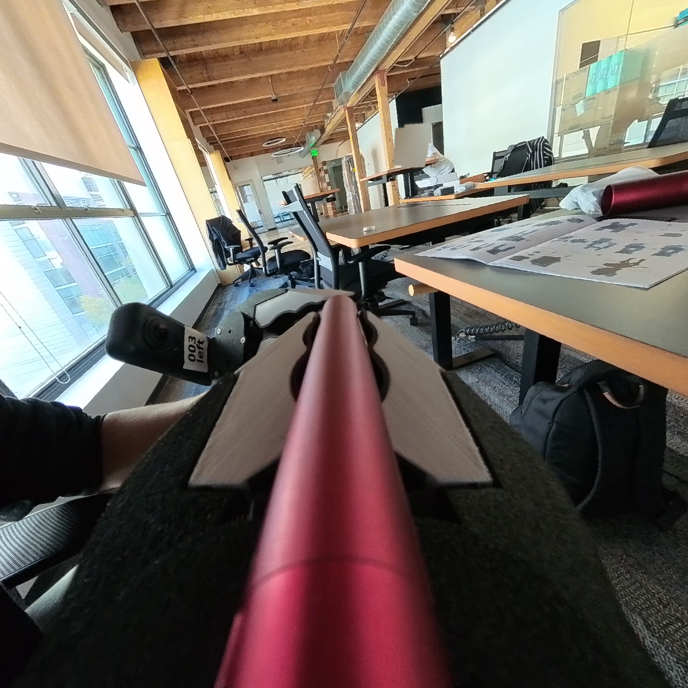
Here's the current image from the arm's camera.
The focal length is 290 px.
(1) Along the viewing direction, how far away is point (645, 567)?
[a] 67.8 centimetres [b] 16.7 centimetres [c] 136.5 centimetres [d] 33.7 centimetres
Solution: a
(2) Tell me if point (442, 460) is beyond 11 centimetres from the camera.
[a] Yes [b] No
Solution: b
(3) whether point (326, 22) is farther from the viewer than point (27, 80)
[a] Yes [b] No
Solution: a
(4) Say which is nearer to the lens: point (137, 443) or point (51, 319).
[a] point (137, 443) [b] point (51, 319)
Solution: a
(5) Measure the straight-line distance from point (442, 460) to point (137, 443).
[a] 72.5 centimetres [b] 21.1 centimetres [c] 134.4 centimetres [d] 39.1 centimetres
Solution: d
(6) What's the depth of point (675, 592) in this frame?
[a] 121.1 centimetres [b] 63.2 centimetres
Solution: b
